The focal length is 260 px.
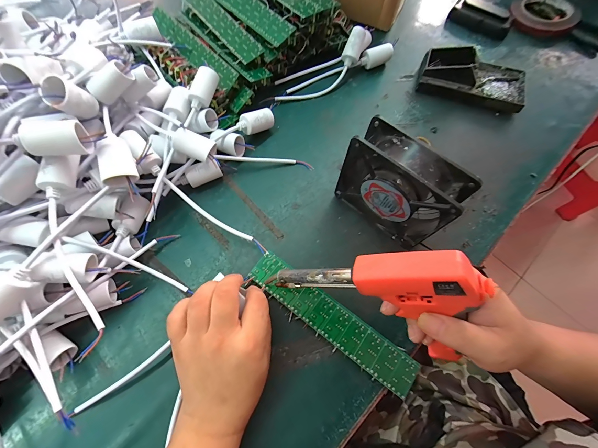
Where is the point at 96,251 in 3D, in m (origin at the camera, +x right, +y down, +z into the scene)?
(-0.213, 0.029, 0.275)

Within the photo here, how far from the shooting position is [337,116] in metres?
0.408

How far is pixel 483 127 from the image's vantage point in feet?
1.341

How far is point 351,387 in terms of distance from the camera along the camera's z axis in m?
0.276

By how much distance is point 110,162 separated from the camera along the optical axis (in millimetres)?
258

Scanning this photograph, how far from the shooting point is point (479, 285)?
18.6 centimetres

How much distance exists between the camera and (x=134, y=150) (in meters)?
0.291

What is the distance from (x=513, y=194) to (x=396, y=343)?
266mm

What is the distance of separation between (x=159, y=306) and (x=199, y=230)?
0.099 m

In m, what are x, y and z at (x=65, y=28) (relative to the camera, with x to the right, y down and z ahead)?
(-0.342, -0.286, 0.384)

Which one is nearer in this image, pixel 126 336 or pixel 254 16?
pixel 126 336

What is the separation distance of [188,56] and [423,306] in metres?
0.458

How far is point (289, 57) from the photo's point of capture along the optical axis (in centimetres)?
41.0

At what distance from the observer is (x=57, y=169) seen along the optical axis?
24.6cm

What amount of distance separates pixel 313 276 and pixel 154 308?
0.195 metres

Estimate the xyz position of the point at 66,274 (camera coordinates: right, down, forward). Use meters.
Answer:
(-0.208, 0.045, 0.235)

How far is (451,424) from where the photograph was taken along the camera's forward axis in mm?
325

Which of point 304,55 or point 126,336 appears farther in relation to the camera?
point 304,55

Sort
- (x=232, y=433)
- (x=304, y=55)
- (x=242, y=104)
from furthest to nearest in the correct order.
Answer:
(x=304, y=55) > (x=242, y=104) > (x=232, y=433)

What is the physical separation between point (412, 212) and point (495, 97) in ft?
1.021

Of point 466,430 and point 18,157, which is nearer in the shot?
point 18,157

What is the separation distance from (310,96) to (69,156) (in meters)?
0.325

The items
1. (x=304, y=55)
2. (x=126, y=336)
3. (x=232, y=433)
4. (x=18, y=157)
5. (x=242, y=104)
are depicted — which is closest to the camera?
(x=232, y=433)
